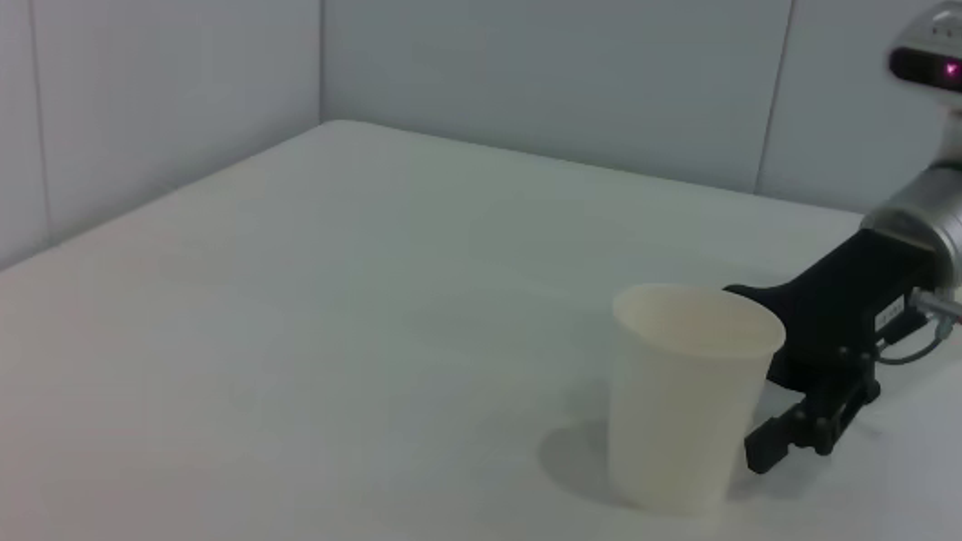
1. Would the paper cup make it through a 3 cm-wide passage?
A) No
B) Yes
A)
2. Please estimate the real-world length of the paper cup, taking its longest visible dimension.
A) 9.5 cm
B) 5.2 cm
A)
